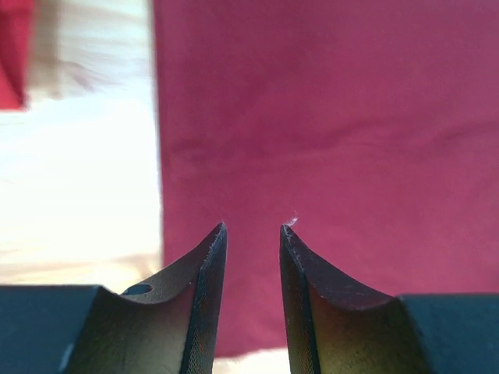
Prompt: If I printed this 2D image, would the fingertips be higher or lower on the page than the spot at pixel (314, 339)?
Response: higher

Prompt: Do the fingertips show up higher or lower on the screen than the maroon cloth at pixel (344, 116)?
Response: lower

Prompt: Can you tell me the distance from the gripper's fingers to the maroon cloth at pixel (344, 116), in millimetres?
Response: 154 mm

